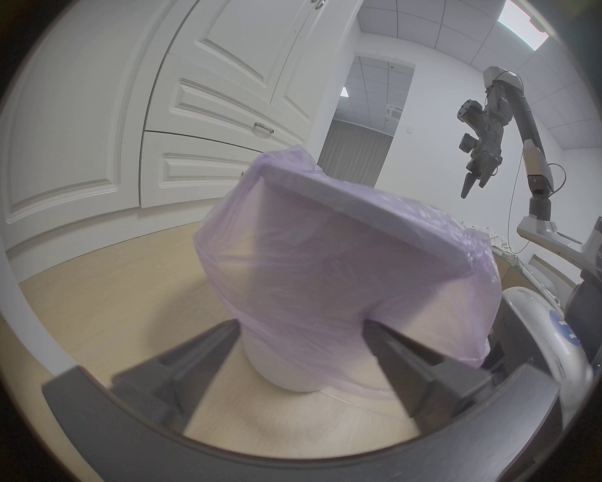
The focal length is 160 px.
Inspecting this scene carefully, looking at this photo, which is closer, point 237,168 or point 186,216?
point 186,216

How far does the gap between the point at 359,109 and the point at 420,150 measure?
13.407ft

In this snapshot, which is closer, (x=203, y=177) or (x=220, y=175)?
(x=203, y=177)

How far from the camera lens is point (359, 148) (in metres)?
5.461

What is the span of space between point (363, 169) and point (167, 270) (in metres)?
6.557

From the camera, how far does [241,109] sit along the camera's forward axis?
1.331 feet

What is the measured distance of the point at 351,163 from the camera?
5.694 metres

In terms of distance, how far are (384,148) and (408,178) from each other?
448.2 cm

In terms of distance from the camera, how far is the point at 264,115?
1.628ft

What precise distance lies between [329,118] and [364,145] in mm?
4243

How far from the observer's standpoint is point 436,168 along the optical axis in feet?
5.263

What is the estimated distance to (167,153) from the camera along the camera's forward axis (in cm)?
29.6

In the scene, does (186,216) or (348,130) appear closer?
(186,216)

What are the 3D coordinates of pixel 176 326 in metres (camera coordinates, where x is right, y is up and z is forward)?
(-0.191, -0.131, 0.194)

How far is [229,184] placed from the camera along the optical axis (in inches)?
21.13

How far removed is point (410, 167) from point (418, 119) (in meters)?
0.682

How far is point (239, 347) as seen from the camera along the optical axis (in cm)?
20.6

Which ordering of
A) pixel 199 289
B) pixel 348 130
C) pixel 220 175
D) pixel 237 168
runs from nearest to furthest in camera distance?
pixel 199 289
pixel 220 175
pixel 237 168
pixel 348 130

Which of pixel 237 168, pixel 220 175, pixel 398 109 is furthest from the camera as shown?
pixel 398 109

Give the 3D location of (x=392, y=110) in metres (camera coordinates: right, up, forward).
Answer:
(2.654, 3.777, 3.518)

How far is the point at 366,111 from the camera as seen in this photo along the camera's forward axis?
13.736 ft

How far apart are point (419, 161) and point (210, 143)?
2368 millimetres

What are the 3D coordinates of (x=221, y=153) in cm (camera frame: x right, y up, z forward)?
(-24.7, 27.2, 43.9)
